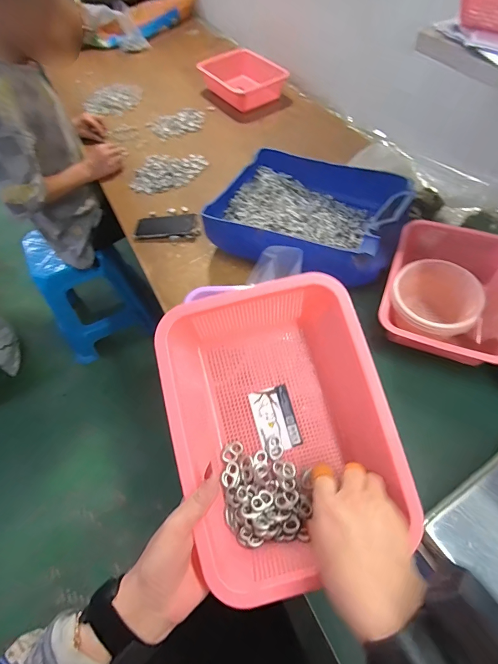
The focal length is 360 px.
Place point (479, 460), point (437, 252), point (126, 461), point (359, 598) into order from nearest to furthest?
point (359, 598)
point (479, 460)
point (437, 252)
point (126, 461)

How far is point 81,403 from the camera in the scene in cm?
152.1

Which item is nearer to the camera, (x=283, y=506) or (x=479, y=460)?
(x=283, y=506)

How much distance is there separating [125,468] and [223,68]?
1546 mm

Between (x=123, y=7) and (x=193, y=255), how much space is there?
4.364ft

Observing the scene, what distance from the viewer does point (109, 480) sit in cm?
141.8

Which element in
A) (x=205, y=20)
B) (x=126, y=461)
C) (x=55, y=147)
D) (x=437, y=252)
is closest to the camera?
(x=437, y=252)

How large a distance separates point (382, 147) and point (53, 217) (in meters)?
1.02

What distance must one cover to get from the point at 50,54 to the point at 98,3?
838 mm

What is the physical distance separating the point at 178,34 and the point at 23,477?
203.2 centimetres

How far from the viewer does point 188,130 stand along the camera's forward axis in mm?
1179

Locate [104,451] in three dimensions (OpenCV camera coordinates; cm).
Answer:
(-59.0, 48.8, 145.4)

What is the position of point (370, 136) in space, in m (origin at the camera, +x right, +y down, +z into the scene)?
(0.394, -0.634, 1.156)

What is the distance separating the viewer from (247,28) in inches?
62.61

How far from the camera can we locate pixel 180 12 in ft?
5.24

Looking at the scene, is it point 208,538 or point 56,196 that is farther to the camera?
point 56,196

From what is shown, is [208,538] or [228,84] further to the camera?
[228,84]

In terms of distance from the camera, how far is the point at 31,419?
1.52 meters

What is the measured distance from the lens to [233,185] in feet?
2.83

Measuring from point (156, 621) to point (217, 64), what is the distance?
1520 millimetres

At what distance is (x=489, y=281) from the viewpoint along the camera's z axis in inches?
29.47

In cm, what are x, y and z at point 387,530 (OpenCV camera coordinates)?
(10.3, 14.8, 26.7)

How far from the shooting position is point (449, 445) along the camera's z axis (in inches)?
22.54
